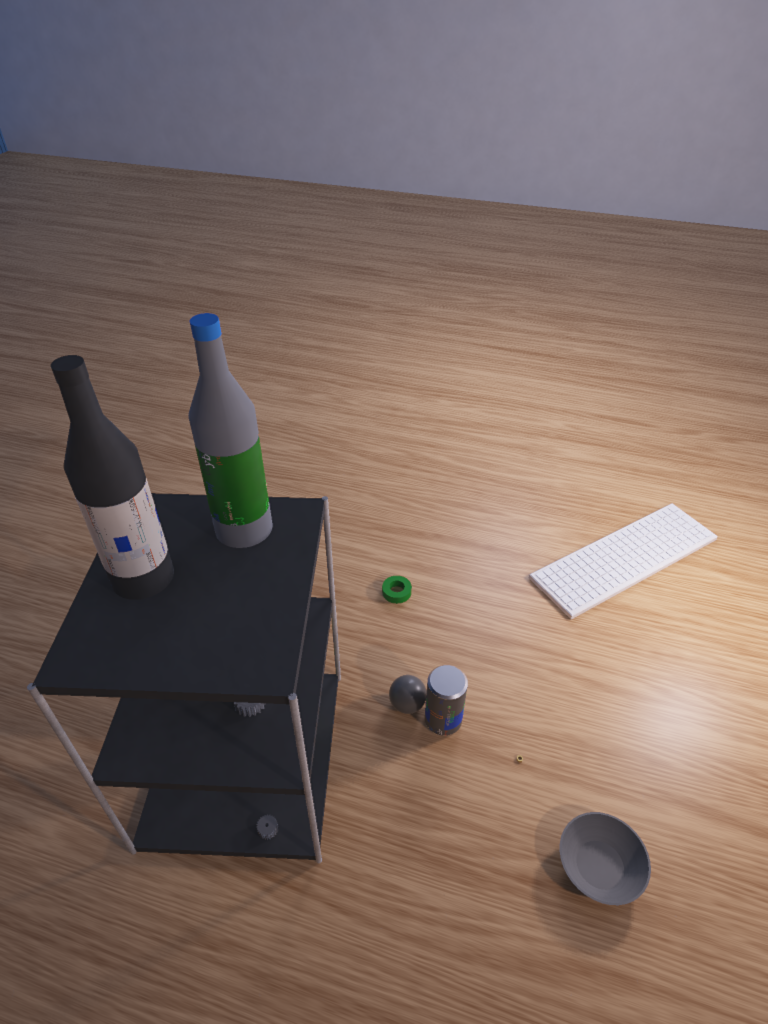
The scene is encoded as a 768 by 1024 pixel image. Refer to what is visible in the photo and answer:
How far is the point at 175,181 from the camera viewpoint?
3378 millimetres

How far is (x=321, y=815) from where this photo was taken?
1059mm

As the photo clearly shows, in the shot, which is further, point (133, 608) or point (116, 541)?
point (133, 608)

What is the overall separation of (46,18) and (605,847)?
13.445 feet

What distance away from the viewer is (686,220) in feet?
9.770

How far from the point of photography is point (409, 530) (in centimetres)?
155.1

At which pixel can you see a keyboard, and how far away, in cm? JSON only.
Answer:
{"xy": [621, 560], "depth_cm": 145.9}

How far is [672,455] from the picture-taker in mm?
1756

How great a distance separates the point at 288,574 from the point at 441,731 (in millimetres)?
481

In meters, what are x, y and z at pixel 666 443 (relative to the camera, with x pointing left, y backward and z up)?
(-0.744, -1.794, 0.180)

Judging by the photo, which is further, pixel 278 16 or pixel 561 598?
pixel 278 16

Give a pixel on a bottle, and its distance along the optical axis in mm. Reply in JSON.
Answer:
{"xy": [227, 443], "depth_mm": 774}

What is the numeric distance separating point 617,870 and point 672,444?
1.132 m

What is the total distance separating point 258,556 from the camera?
2.872 feet

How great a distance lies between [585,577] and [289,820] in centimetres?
75.8

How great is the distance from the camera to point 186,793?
42.71 inches

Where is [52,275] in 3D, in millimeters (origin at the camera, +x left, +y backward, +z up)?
(1247, -2562, 889)

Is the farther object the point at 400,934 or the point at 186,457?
the point at 186,457

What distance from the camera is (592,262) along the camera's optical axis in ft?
8.718
